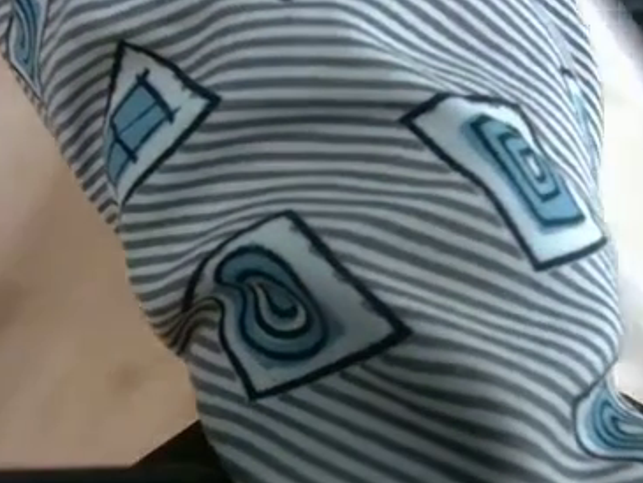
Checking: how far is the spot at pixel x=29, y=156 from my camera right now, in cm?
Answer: 30.6 cm
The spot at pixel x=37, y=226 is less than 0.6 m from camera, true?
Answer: yes
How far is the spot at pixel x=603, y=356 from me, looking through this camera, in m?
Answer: 0.062 m
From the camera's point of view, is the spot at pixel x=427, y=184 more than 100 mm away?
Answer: no
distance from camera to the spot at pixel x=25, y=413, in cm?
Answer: 25.3 cm
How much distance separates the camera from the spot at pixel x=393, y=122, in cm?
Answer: 6.7 cm
